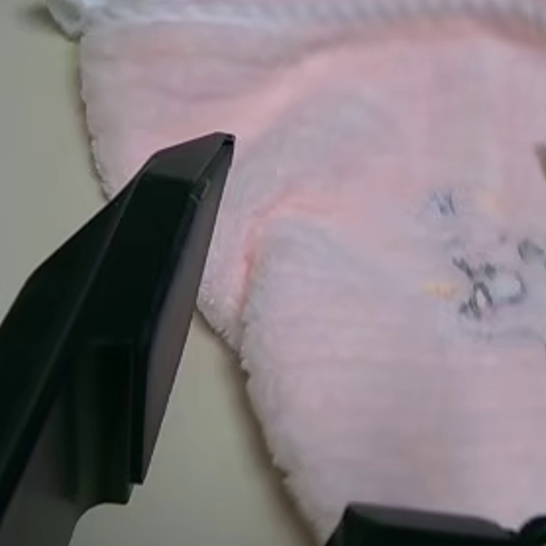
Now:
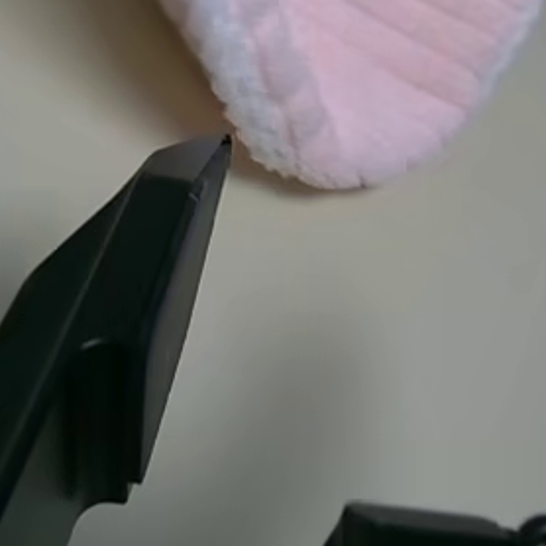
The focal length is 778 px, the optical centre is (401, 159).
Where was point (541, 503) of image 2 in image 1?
out of view
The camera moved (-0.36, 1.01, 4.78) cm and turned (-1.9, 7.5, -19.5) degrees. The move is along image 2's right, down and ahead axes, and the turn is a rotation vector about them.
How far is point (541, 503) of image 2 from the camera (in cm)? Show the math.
Match in image 1: out of view, so can't triangulate
Estimated depth ≈ 21.8 cm
